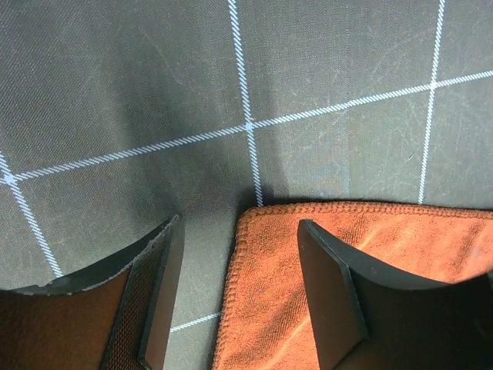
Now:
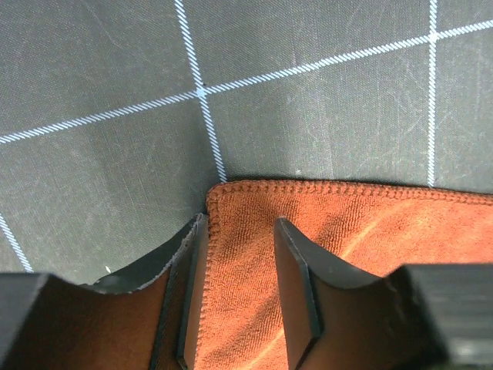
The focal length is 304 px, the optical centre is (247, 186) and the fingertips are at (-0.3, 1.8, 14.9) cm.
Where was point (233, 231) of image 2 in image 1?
[260, 247]
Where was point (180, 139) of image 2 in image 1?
[226, 168]
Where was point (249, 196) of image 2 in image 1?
[277, 216]
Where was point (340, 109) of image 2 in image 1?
[359, 142]
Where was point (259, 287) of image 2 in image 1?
[276, 294]
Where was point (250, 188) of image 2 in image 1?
[280, 211]
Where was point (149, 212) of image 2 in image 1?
[190, 233]
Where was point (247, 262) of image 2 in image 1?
[269, 273]
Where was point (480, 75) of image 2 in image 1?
[462, 116]
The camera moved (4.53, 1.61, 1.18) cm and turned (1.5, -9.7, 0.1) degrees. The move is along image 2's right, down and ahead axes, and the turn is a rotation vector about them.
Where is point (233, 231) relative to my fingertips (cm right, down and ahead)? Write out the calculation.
In image 1: (260, 247)
Lens distortion: small
Without the rotation = (260, 247) rotated by (-1.5, 9.7, -0.1) degrees = (313, 257)
Disparity in x = 313 − 233 = 80 px
Pixels from centre = 313 − 247 = 66 px
Depth = (focal length × move right − pixels from centre × move ahead) ÷ disparity = (304 × 4.53 − 66 × 1.18) ÷ 80 = (1377.12 − 77.88) ÷ 80 = 1299.24 ÷ 80 = 16.2 cm
Right of the camera = (x − centre x) × depth ÷ focal length = (233 − 247) × 16.2 ÷ 304 = -0.7 cm
Down from the camera = (y − centre y) × depth ÷ focal length = (231 − 186) × 16.2 ÷ 304 = 2.4 cm
Offset = (right, down, depth) − fingertips = (-0.7, 2.4, 16.2) − (-0.3, 1.8, 14.9) = (-0.4, 0.6, 1.3) cm
Between the fingers? maybe
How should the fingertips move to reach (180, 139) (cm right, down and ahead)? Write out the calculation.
In image 1: (226, 168)
Lens distortion: small
Without the rotation = (226, 168) rotated by (-1.5, 9.7, -0.1) degrees = (278, 176)
Disparity in x = 278 − 180 = 98 px
Pixels from centre = 278 − 247 = 31 px
Depth = (focal length × move right − pixels from centre × move ahead) ÷ disparity = (304 × 4.53 − 31 × 1.18) ÷ 98 = (1377.12 − 36.58) ÷ 98 = 1340.54 ÷ 98 = 13.7 cm
Right of the camera = (x − centre x) × depth ÷ focal length = (180 − 247) × 13.7 ÷ 304 = -3.0 cm
Down from the camera = (y − centre y) × depth ÷ focal length = (139 − 186) × 13.7 ÷ 304 = -2.1 cm
Offset = (right, down, depth) − fingertips = (-3.0, -2.1, 13.7) − (-0.3, 1.8, 14.9) = (-2.7, -3.9, -1.2) cm
Between the fingers? no
